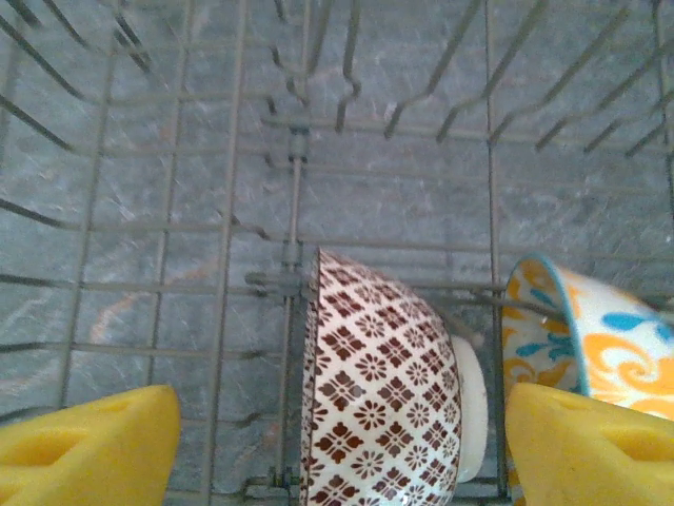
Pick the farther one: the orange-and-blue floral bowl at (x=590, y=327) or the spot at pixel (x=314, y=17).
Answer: The spot at pixel (x=314, y=17)
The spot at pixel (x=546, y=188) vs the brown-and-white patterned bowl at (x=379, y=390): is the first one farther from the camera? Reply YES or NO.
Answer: YES
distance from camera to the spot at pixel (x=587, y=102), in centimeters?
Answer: 28.4 cm
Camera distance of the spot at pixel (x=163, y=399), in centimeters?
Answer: 8.5 cm
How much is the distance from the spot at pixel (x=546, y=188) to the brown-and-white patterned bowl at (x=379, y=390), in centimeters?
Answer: 21.6 cm
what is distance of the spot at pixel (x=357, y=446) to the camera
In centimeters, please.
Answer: 10.6 cm
